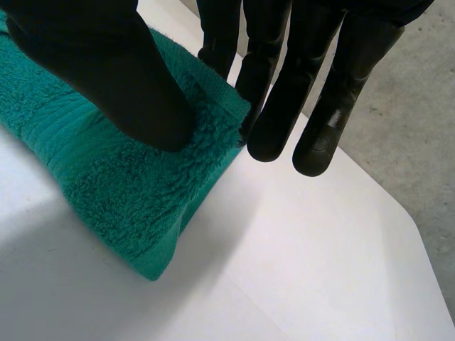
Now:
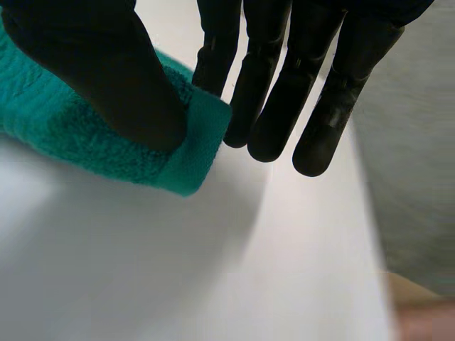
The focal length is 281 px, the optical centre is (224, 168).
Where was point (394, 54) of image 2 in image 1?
out of view
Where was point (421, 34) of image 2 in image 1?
out of view
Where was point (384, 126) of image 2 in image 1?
out of view
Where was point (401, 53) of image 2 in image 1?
out of view
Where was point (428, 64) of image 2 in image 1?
out of view
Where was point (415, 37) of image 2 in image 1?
out of view
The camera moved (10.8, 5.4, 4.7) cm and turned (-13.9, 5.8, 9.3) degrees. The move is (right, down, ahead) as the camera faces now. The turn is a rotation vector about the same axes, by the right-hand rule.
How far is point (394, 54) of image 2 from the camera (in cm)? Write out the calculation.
Same point in image 1: out of view, so can't triangulate
Estimated depth ≈ 55.5 cm
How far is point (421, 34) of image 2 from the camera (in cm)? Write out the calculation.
Same point in image 1: out of view, so can't triangulate
Estimated depth ≈ 52.4 cm
